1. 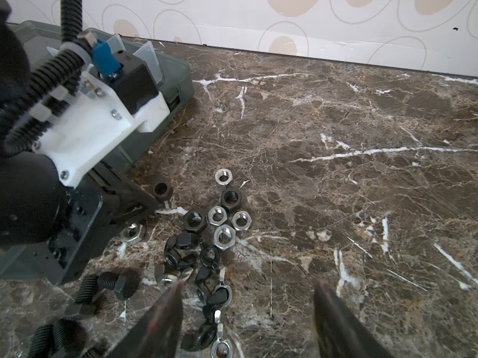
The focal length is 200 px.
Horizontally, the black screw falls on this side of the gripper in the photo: left
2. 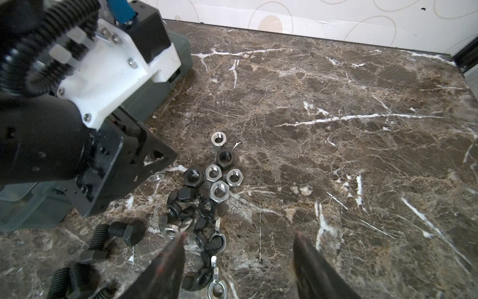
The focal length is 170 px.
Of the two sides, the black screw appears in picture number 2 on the left.
